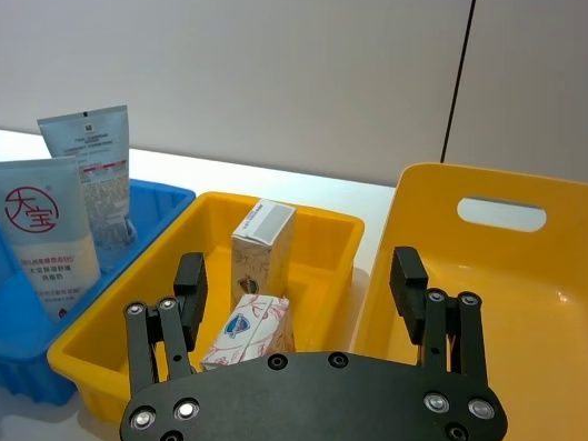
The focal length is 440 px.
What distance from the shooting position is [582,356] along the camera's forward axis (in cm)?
36.9

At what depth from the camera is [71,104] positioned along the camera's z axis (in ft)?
2.301

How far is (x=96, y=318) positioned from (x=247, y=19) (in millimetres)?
398

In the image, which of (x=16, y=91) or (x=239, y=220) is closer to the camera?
(x=239, y=220)

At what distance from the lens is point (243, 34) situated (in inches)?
21.55

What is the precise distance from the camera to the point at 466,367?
13.5 centimetres

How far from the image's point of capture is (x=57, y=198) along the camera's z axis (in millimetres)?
300

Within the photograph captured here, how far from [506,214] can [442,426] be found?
1.691 ft

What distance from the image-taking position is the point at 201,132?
2.152 ft

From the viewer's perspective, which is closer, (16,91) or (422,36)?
(422,36)

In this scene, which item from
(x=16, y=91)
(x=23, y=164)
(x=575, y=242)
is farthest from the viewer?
(x=16, y=91)

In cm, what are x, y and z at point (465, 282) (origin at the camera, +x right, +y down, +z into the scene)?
(17.2, 6.2, 44.3)

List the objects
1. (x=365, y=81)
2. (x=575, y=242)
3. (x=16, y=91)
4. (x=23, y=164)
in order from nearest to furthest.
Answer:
(x=23, y=164)
(x=575, y=242)
(x=365, y=81)
(x=16, y=91)

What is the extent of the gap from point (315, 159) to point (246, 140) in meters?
0.106

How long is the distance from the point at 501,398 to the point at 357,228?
183 mm

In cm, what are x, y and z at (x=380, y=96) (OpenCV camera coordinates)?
(10.8, -15.5, 54.2)

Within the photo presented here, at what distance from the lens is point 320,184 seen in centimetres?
61.7

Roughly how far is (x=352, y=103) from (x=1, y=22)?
0.555m

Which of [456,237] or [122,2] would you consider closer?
[456,237]

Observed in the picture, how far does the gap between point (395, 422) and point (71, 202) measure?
28.0 cm

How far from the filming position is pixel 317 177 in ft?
2.078

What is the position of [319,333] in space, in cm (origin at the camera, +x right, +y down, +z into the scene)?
(1.8, 8.1, 31.6)

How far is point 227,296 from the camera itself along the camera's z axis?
1.416 ft
